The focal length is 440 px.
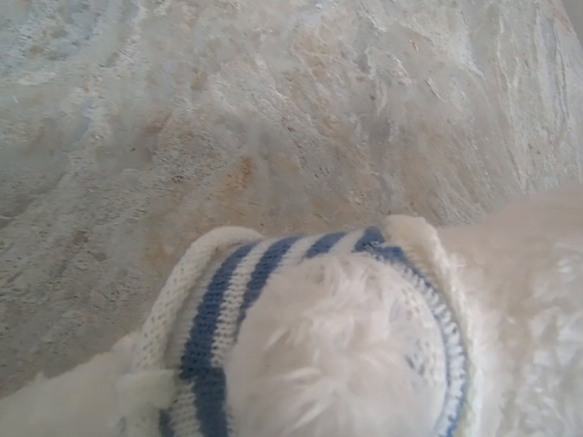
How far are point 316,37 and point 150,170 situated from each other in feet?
0.566

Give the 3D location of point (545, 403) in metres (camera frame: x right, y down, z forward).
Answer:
(0.063, 0.043, 0.105)

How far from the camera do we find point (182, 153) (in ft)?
0.896

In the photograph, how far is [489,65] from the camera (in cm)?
45.3

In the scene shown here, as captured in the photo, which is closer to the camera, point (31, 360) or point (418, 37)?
point (31, 360)

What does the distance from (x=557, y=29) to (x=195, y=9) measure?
50.0cm

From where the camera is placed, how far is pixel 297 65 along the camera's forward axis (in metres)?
0.331

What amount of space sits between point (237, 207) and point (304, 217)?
0.047m

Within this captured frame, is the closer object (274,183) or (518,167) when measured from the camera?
(274,183)

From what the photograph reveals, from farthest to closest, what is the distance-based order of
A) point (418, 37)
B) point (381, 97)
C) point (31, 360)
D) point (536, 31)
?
1. point (536, 31)
2. point (418, 37)
3. point (381, 97)
4. point (31, 360)

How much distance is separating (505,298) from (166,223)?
19.5cm

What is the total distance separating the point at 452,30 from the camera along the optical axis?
0.438m

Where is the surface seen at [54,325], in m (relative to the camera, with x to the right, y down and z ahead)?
(-0.111, 0.047, 0.222)

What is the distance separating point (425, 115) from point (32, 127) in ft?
0.962

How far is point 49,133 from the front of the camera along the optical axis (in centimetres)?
24.4

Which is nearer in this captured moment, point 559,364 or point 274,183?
point 559,364

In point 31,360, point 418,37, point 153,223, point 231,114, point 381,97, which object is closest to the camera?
point 31,360

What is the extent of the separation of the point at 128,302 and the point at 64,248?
40 millimetres

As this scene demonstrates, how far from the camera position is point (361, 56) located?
36.6 centimetres

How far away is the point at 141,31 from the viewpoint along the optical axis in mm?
282

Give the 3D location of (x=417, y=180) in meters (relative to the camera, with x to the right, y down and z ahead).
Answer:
(0.106, -0.029, 0.356)

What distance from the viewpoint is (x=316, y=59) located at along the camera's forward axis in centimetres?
34.2

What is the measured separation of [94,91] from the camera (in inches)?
10.24
